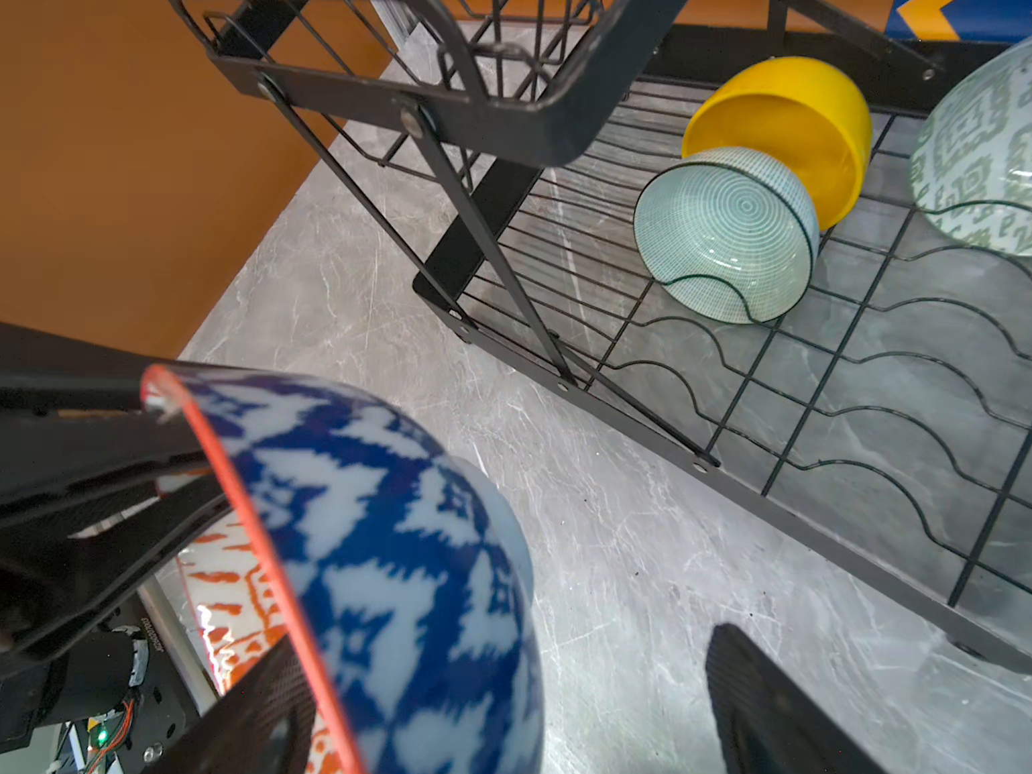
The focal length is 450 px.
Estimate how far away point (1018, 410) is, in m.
0.248
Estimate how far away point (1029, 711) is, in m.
0.212
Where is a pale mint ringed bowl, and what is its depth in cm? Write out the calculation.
Position in the image: (725, 216)
Endpoints: (654, 276), (810, 198)
Size in pixels = sqrt((810 - 654)^2 + (276 - 198)^2) = 174 px
Real size: about 11.1 cm
Distance from the camera = focal length * real size / size in pixels = 450 * 11.1 / 174 = 28.7 cm
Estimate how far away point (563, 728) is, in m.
0.279
